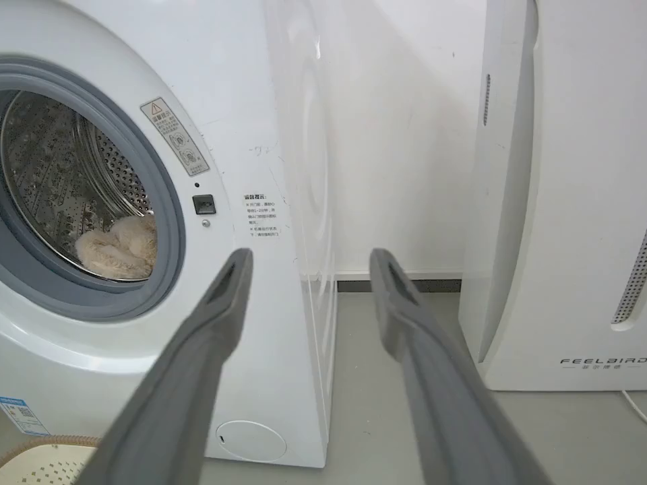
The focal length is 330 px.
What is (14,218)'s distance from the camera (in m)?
0.479

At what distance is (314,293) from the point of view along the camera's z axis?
47.4cm

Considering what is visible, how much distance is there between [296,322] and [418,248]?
0.595 meters

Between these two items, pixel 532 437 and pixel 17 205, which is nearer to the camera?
pixel 17 205

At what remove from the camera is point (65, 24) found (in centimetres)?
28.4

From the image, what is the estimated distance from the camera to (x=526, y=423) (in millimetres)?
607

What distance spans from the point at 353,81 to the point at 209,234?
1.788 feet

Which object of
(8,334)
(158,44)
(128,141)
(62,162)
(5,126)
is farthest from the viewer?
(62,162)

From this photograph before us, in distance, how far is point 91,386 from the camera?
49.7 centimetres

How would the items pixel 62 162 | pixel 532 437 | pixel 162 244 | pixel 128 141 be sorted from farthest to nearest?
1. pixel 62 162
2. pixel 532 437
3. pixel 162 244
4. pixel 128 141

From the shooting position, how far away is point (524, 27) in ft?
1.322

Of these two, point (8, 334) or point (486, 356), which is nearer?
point (8, 334)

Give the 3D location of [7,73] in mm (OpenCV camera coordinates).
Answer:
(-325, -175, 310)

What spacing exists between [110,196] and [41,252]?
9.83 inches

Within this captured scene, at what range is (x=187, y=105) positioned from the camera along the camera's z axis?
0.293 metres

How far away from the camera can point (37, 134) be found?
2.020ft

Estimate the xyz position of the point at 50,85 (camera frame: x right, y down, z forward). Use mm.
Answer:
(-274, -159, 309)

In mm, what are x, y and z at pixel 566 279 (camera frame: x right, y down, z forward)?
(365, 56, 511)

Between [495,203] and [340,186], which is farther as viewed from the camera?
[340,186]

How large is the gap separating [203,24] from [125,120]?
0.133 meters

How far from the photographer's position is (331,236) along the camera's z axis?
2.722ft

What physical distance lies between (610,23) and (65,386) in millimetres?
894

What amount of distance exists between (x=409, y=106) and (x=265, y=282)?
578 millimetres
